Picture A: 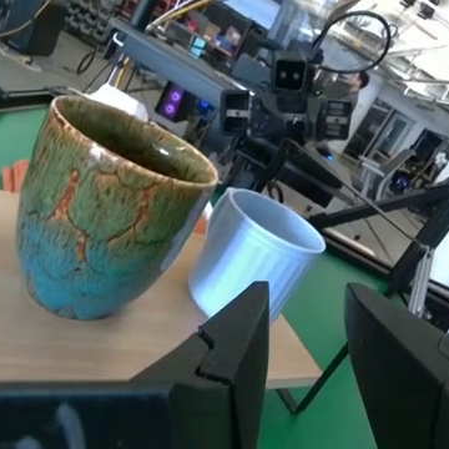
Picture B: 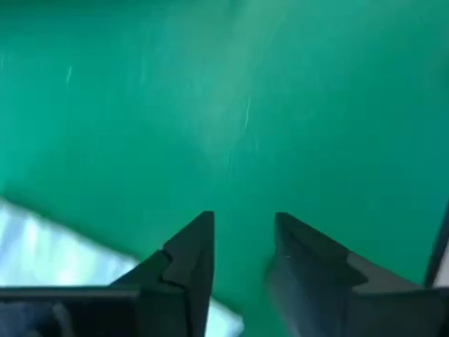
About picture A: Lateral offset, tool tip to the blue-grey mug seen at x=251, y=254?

Left by 2.6 cm

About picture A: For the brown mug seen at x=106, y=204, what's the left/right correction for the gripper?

Left by 9.9 cm

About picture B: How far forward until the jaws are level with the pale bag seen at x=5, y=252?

12.1 cm

